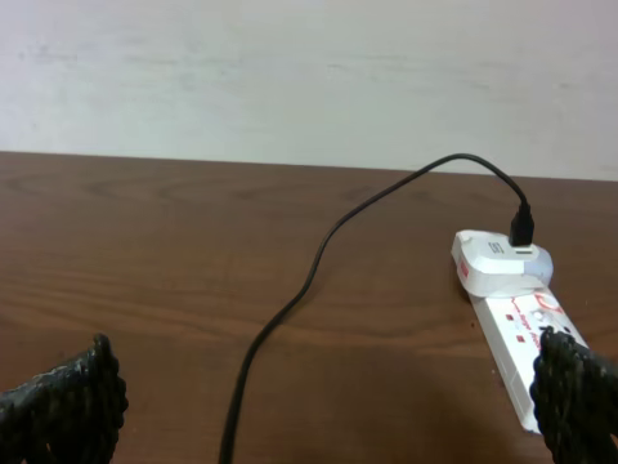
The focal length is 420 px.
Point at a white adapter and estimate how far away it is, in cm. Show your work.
Pixel: (502, 272)
Edges: (485, 337), (560, 306)
Size in the image = √((560 − 485)² + (337 − 306)²) = 81 px
Physical size ≈ 6.5 cm
Distance = focal length × physical size ÷ size in the image = 420 × 6.5 ÷ 81 = 33.7 cm
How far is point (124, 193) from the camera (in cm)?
53.1
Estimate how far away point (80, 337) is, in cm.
32.0
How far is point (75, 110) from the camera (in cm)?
59.3
